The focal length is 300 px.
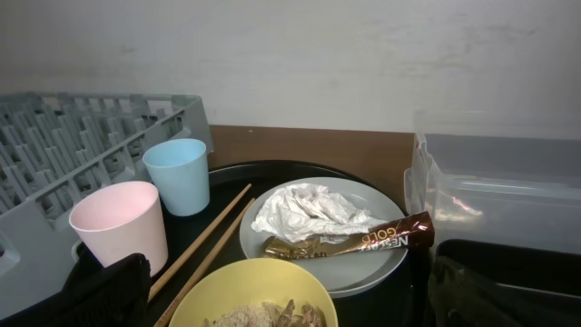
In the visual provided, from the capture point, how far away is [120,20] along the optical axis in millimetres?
613

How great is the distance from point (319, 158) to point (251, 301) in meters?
0.302

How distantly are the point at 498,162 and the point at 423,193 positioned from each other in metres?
0.184

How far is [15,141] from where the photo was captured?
59.8 cm

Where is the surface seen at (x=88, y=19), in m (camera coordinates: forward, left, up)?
(0.628, 0.430, 0.308)

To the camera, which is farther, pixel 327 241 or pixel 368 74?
pixel 368 74

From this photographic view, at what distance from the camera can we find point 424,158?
12.37 inches

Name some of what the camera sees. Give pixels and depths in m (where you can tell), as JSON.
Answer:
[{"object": "bowl", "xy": [245, 286], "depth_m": 0.254}, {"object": "brown wrapper", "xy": [364, 241], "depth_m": 0.280}, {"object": "clear tub", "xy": [508, 182]}, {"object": "pink cup", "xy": [119, 222]}, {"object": "chopsticks", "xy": [199, 240], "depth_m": 0.339}]

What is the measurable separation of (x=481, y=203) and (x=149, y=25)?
0.657 meters

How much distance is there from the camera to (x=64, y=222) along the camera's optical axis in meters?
0.298

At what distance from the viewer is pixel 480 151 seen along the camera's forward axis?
411 millimetres

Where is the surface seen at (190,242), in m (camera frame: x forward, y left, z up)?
(0.347, 0.116, -0.094)

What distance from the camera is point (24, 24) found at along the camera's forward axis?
0.671 meters

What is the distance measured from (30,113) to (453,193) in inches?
32.81

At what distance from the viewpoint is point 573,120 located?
51.4 centimetres

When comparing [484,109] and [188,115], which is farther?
[484,109]

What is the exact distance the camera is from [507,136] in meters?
0.404
